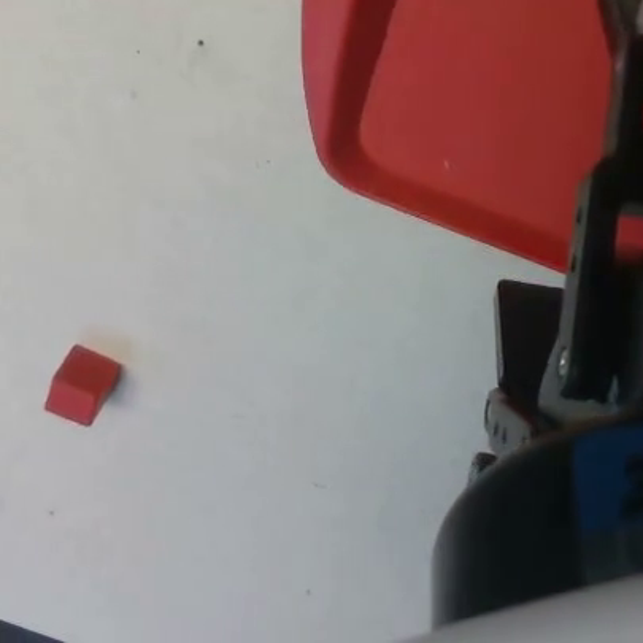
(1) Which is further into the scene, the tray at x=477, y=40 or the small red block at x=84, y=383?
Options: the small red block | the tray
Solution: the small red block
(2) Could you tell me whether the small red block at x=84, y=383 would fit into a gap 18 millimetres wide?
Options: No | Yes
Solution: No
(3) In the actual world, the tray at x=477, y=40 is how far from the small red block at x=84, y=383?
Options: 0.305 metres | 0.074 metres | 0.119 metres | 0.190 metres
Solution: 0.305 metres
